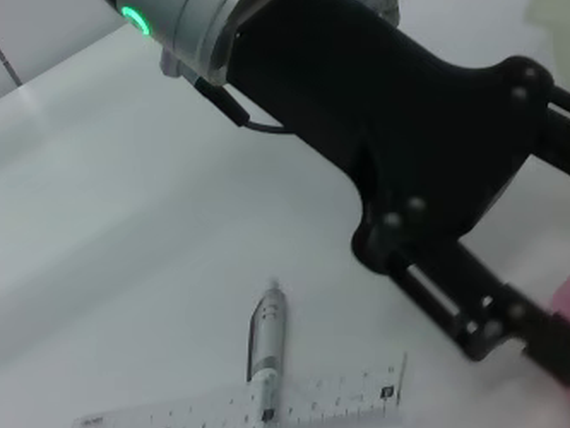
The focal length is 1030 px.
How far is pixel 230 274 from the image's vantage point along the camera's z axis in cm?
50.0

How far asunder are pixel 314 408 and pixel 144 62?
427 millimetres

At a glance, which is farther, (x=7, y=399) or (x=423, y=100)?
(x=7, y=399)

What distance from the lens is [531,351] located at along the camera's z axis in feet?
1.034

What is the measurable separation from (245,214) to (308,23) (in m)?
0.210

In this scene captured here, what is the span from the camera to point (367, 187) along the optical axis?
13.11 inches

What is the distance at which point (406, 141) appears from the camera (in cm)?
32.3

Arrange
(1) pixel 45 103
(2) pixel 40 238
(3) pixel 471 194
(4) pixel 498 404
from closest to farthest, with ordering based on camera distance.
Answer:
(3) pixel 471 194
(4) pixel 498 404
(2) pixel 40 238
(1) pixel 45 103

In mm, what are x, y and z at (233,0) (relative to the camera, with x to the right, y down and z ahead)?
(-17, -70, 336)

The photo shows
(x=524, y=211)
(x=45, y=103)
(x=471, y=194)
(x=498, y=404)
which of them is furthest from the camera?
(x=45, y=103)

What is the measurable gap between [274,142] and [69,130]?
193mm

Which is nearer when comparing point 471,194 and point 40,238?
point 471,194

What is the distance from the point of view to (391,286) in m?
0.446

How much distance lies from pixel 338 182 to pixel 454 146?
8.14 inches

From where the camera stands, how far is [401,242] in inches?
12.56

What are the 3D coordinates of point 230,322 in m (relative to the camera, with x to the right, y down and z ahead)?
(-0.025, 0.049, 0.470)

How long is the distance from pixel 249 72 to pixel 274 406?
0.135m

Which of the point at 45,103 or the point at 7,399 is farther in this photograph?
the point at 45,103

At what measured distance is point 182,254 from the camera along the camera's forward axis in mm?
531

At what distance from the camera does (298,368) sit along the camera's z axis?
42.8 cm

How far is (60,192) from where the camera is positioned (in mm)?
642

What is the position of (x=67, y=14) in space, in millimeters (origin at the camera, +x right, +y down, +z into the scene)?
(-175, -161, 826)

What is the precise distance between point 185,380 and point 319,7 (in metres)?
0.186
